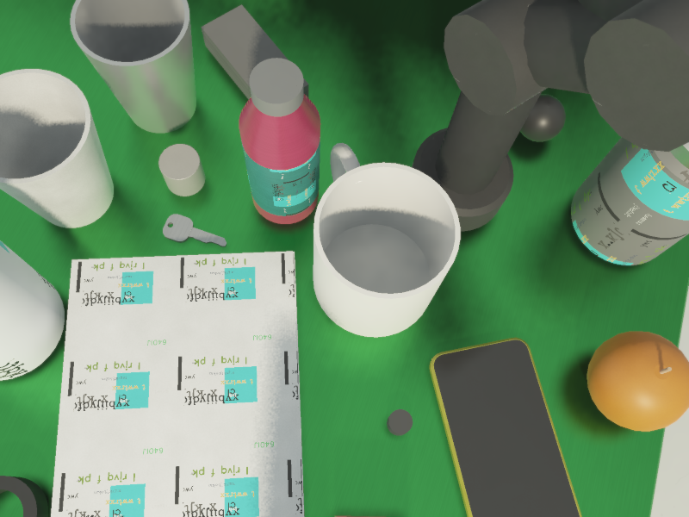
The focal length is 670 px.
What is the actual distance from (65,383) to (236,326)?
11.5 cm

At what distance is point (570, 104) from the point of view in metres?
0.548

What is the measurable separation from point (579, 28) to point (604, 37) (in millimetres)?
34

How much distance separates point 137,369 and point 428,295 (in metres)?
0.195

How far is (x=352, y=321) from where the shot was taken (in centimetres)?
44.8

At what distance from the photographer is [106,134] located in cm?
51.9

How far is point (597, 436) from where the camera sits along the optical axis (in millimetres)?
458

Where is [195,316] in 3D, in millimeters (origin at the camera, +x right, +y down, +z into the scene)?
(-101, 39, 455)

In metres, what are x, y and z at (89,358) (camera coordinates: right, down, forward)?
(-0.167, 0.066, 0.442)

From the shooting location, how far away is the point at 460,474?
0.438 meters

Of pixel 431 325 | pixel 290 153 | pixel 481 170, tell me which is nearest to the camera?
pixel 290 153

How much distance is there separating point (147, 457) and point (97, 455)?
0.102ft

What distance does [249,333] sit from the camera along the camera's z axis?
0.453m

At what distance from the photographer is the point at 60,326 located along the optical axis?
17.90 inches

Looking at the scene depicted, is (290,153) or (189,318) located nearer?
(290,153)

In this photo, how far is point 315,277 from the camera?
451mm

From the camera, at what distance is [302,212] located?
0.490m

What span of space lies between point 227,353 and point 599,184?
275mm

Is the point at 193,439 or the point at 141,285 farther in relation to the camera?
the point at 141,285

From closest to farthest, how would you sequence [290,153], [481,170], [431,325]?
[290,153], [481,170], [431,325]

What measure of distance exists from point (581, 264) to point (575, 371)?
81mm

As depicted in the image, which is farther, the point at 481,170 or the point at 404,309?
the point at 481,170

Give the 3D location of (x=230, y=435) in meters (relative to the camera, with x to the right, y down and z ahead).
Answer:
(-0.073, 0.113, 0.429)
